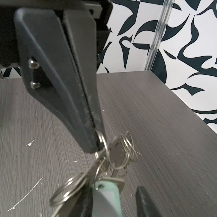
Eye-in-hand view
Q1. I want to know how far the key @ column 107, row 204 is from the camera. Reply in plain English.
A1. I'd say 3.4 inches.

